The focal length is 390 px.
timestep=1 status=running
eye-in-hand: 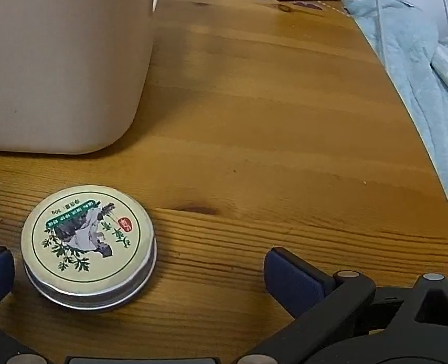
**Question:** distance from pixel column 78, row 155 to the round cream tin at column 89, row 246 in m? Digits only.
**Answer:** 0.073

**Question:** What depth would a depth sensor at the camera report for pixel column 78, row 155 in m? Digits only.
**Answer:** 0.196

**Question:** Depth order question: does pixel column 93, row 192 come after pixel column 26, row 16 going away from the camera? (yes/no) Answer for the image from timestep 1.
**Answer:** Yes.

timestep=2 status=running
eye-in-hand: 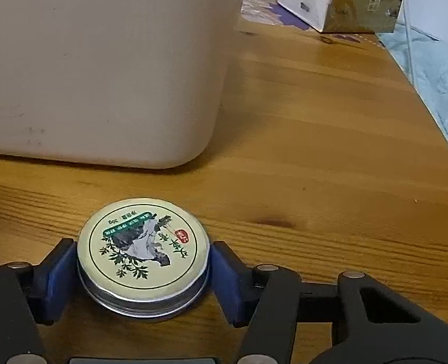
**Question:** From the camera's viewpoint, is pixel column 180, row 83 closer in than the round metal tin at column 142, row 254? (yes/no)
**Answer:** No.

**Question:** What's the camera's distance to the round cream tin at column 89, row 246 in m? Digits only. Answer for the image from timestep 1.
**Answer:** 0.140

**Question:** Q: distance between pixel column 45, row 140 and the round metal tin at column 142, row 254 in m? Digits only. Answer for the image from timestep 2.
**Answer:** 0.090

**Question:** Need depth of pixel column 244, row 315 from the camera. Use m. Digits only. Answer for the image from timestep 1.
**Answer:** 0.156

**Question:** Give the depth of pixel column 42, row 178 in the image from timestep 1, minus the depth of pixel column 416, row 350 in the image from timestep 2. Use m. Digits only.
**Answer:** 0.120

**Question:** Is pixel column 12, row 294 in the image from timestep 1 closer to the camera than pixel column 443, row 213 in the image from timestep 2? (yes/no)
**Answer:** Yes.

